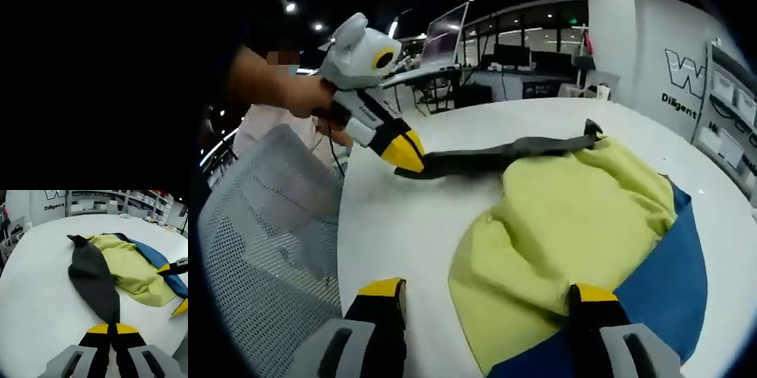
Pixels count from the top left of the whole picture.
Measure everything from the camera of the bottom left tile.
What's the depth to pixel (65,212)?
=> 181.7 centimeters
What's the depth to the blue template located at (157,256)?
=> 24.9 centimeters
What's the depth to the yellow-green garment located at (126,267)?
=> 21.3 centimeters
